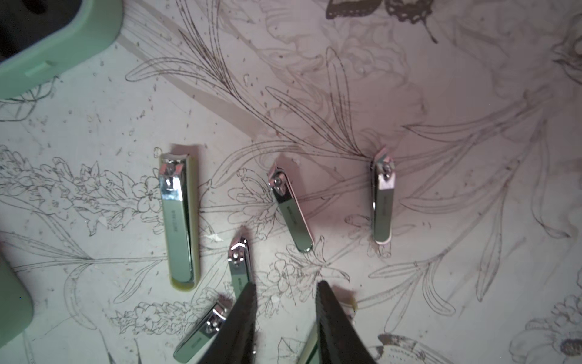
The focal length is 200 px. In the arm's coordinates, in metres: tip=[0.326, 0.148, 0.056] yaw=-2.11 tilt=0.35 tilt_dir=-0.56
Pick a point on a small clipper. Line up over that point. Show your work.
Small clipper: at (239, 264)
Going straight down, the gripper lands at: (287, 248)
Offset right in the image ~ -0.030 m
Offset up in the image ~ -0.004 m
Image right, in the arm's axes = (cos(yaw), sin(yaw)) = (cos(-2.11), sin(-2.11)) = (-0.513, -0.858)
Image up, in the arm's axes = (-sin(yaw), cos(yaw)) = (0.858, -0.513)
Move = offset right * image right + offset up * image up = -0.030 * (-0.513, -0.858) + (-0.004) * (0.858, -0.513) = (0.012, 0.028) m
Goal = tip + move = (0.326, 0.148) + (0.012, 0.028) = (0.338, 0.176) m
Distance to move = sqrt(0.012**2 + 0.028**2) = 0.030 m
Already lined up (within 0.02 m)? 0.030 >= 0.02, so no
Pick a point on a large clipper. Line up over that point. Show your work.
Large clipper: at (178, 217)
Going straight down, the gripper lands at: (287, 248)
Offset right in the image ~ -0.066 m
Offset up in the image ~ 0.025 m
Image right, in the arm's axes = (cos(yaw), sin(yaw)) = (cos(-2.11), sin(-2.11)) = (-0.513, -0.858)
Image up, in the arm's axes = (-sin(yaw), cos(yaw)) = (0.858, -0.513)
Move = offset right * image right + offset up * image up = -0.066 * (-0.513, -0.858) + 0.025 * (0.858, -0.513) = (0.055, 0.044) m
Goal = tip + move = (0.326, 0.148) + (0.055, 0.044) = (0.381, 0.192) m
Distance to move = sqrt(0.055**2 + 0.044**2) = 0.070 m
Already lined up (within 0.02 m)? 0.070 >= 0.02, so no
